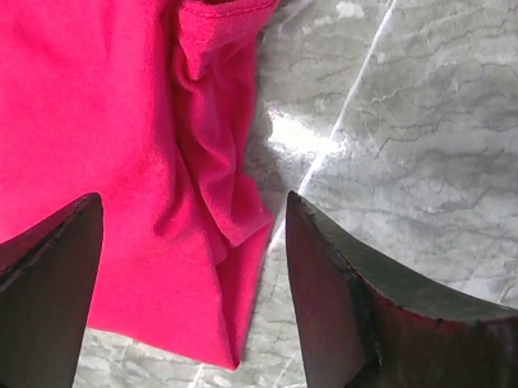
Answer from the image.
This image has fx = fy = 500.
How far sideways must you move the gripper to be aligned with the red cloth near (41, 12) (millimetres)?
60 left
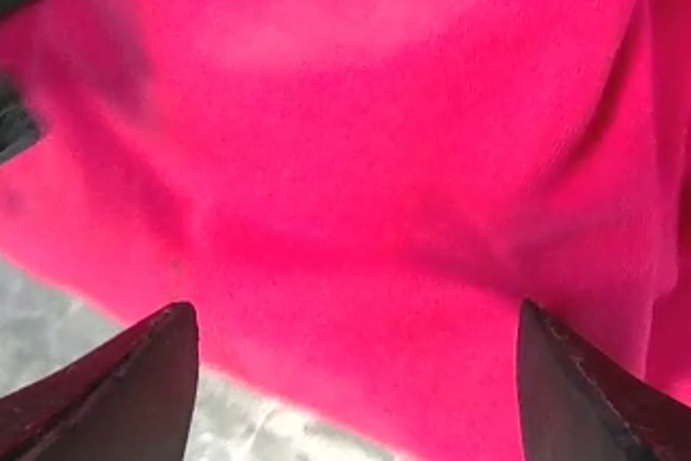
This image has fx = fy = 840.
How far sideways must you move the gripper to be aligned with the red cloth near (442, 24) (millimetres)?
14 right
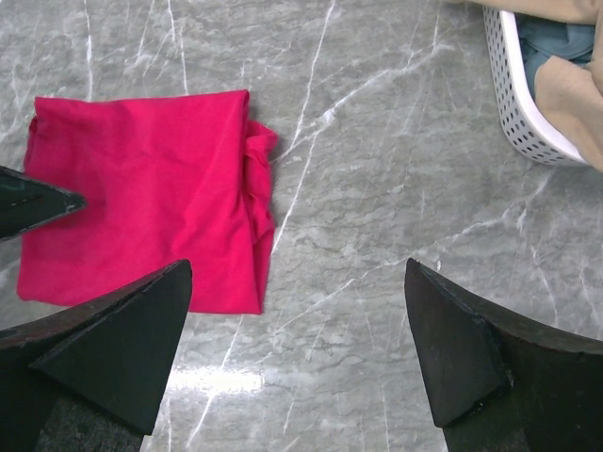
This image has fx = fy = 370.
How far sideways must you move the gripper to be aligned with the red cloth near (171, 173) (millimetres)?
129 left
